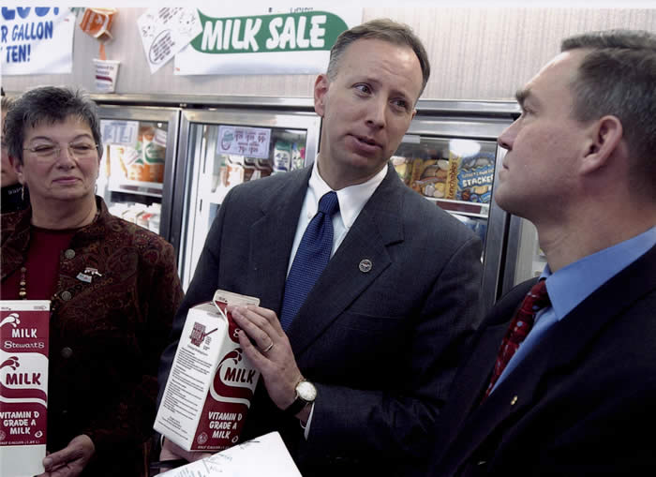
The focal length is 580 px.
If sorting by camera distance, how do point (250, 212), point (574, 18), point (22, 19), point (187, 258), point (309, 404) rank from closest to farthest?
point (309, 404) < point (250, 212) < point (574, 18) < point (187, 258) < point (22, 19)

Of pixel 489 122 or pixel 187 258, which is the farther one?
pixel 187 258

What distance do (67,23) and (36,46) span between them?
390 mm

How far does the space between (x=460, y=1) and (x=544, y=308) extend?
1825 millimetres

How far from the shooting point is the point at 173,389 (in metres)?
1.20

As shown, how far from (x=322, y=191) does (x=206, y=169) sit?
2.02 metres

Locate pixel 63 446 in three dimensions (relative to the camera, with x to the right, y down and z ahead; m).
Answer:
(-0.76, 0.60, 1.67)

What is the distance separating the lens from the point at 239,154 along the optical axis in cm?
316

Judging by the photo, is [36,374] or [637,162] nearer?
[637,162]

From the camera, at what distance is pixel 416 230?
1.44 metres

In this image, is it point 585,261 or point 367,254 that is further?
point 367,254

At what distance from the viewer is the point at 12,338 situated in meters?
1.38

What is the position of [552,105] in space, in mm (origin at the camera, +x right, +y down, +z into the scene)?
(433, -257, 1117)

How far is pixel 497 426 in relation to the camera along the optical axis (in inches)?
40.3

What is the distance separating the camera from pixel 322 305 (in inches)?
54.2

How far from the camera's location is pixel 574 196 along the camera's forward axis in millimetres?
1085

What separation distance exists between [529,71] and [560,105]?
1.39m

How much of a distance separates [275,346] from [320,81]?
2.73 feet

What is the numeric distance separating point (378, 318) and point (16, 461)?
914 millimetres

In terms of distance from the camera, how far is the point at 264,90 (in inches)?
123

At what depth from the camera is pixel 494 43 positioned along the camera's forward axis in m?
2.45

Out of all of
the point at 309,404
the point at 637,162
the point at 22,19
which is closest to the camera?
the point at 637,162

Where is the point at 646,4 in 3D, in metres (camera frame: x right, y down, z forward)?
(1.19, -0.87, 2.16)
